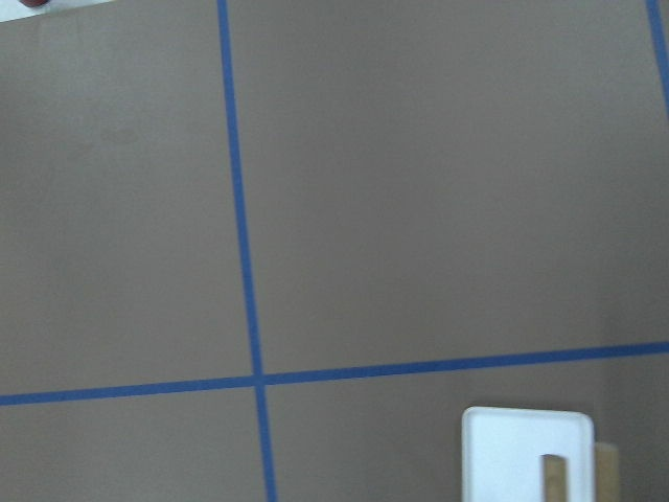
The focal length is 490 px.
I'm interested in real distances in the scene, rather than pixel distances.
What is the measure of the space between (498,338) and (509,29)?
28.5cm

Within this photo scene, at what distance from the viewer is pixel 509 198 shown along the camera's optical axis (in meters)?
0.441

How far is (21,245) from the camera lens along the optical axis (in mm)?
497

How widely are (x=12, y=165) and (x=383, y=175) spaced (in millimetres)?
384

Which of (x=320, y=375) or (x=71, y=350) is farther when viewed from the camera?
(x=71, y=350)

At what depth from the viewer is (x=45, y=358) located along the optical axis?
0.485 m

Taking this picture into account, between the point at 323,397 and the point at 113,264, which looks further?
the point at 113,264

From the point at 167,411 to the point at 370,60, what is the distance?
38.9cm

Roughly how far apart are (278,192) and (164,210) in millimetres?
116

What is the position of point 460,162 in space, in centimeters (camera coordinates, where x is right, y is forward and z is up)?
(11.6, 44.8, 8.4)

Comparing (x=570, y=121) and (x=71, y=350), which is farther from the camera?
(x=71, y=350)

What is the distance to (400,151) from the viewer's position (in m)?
0.456

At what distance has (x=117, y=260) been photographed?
19.00 inches

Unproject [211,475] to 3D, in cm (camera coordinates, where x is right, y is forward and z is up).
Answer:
(-11.6, 45.7, -20.8)

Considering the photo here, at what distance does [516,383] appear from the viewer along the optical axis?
0.429m

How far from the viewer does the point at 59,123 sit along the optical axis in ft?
1.642

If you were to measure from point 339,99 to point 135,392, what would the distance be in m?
0.345

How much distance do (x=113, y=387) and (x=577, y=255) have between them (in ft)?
1.483

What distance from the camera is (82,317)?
483 millimetres

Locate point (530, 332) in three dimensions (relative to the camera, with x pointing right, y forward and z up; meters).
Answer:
(0.173, 0.431, -0.069)

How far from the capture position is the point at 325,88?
468 millimetres
